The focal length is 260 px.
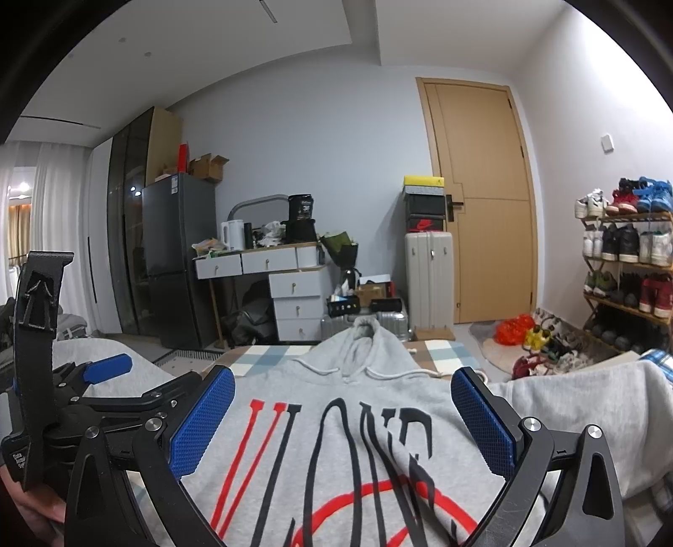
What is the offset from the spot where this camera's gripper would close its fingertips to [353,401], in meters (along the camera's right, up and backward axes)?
(0.012, -0.104, -0.185)

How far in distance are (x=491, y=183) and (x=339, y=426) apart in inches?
80.05

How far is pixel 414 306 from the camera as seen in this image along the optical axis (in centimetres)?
141.8

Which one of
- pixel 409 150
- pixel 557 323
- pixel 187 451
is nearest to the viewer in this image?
pixel 187 451

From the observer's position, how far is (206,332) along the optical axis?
1696 millimetres

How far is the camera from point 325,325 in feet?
4.102

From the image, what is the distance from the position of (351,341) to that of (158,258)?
1717 millimetres

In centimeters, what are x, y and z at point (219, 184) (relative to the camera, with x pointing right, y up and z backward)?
(-102.0, 88.2, -184.5)

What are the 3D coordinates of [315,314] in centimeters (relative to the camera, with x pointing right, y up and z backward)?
(-16.3, -13.4, -151.2)

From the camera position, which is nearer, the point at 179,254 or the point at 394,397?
the point at 394,397

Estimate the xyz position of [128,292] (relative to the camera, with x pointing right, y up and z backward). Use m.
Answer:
(-1.838, -0.007, -1.673)

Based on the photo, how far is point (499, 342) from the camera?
1414 millimetres

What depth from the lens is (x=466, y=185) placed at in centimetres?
166.9

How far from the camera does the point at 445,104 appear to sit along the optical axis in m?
1.552

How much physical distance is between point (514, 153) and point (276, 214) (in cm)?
197.6

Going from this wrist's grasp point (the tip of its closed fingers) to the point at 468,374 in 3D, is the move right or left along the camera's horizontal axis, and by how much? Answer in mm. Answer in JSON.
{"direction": "right", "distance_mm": 51}

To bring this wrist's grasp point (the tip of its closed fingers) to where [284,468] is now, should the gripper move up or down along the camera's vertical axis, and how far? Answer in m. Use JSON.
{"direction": "down", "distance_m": 0.135}

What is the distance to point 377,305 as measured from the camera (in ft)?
4.122

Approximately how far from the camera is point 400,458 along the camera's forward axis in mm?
191

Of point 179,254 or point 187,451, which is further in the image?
point 179,254

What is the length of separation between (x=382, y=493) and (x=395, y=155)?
1.936 metres

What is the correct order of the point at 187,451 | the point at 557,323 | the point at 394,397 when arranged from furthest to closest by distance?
the point at 557,323
the point at 394,397
the point at 187,451

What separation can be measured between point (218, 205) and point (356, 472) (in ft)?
7.066

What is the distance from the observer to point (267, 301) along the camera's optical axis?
5.677ft

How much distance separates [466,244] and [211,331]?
1.990 metres

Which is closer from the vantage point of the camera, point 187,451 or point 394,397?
point 187,451

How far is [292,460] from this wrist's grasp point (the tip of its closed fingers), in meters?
0.167
